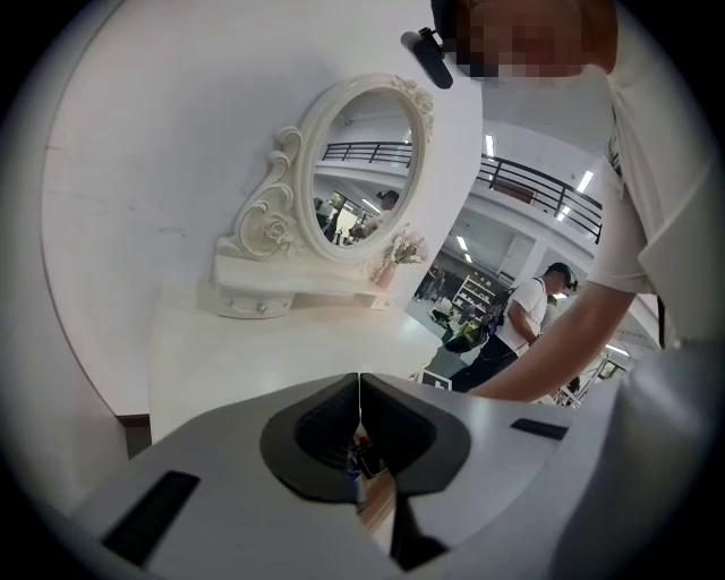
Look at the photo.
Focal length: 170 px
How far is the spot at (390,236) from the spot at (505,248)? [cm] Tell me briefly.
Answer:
About 410.5 centimeters, straight-line.
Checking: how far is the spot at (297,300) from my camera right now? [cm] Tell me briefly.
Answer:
I'd say 51.6 centimeters.
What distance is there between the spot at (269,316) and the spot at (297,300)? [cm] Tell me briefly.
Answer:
Somewhere around 14.4 centimeters.
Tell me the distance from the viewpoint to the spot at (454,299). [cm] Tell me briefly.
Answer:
Around 473.4 centimeters.
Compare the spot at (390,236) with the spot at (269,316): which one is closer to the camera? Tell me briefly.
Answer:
The closer one is the spot at (269,316).
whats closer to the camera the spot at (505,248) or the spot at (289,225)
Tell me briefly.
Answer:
Should be the spot at (289,225).
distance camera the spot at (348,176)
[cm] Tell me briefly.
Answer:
That's 46.0 centimeters.
